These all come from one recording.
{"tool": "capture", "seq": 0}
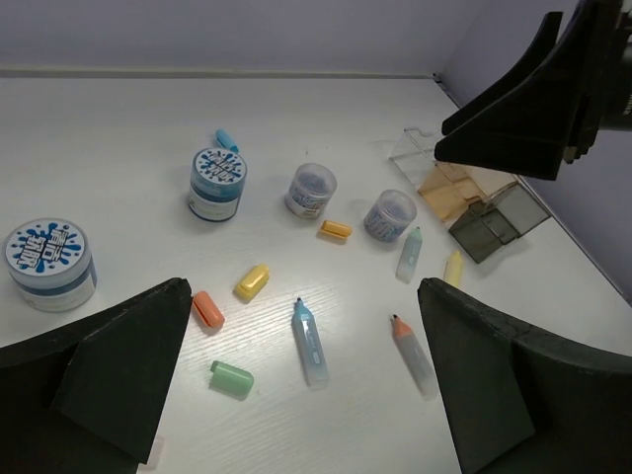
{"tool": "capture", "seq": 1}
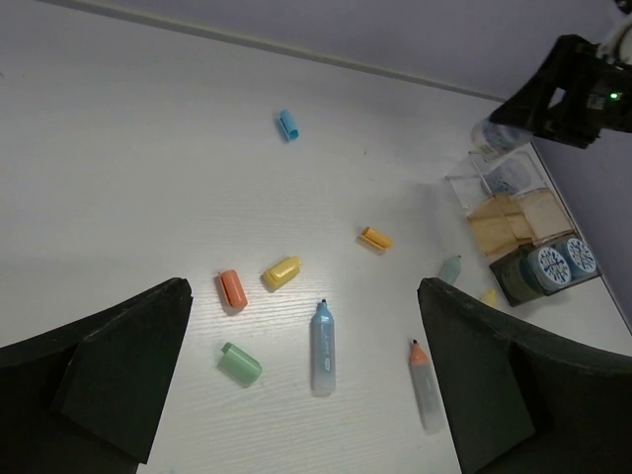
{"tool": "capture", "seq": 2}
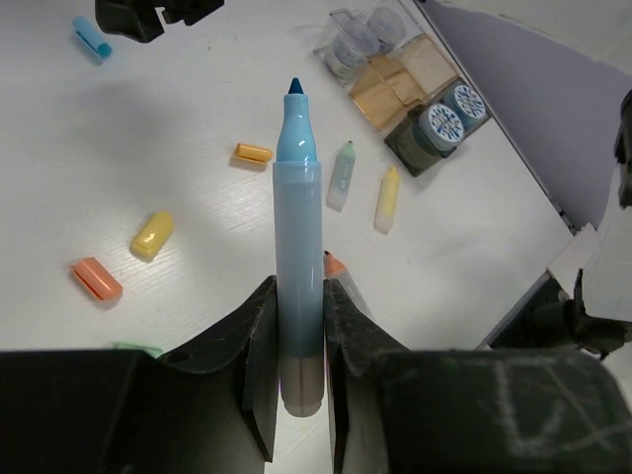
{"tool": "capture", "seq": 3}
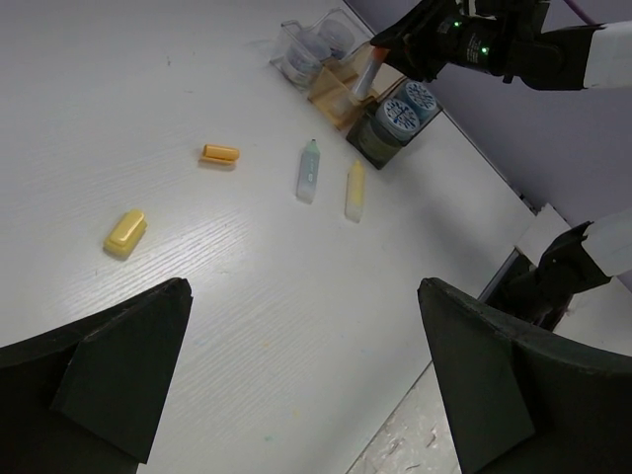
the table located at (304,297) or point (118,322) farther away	The table located at (304,297).
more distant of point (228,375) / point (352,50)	Point (352,50).
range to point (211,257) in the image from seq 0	45.8 cm.
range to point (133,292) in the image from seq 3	34.8 cm.
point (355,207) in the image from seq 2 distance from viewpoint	49.0 cm.
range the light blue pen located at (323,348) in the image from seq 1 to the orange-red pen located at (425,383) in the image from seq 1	13.5 cm.
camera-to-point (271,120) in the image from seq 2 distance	47.8 cm.
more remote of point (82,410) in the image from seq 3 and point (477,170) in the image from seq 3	Point (477,170) in the image from seq 3.
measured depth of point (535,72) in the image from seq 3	40.3 cm.
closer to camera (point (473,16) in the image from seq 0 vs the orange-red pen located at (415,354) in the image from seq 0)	The orange-red pen located at (415,354) in the image from seq 0.
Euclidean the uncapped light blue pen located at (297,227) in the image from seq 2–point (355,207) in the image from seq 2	38.5 cm.
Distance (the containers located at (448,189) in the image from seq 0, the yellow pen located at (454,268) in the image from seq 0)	12.7 cm.
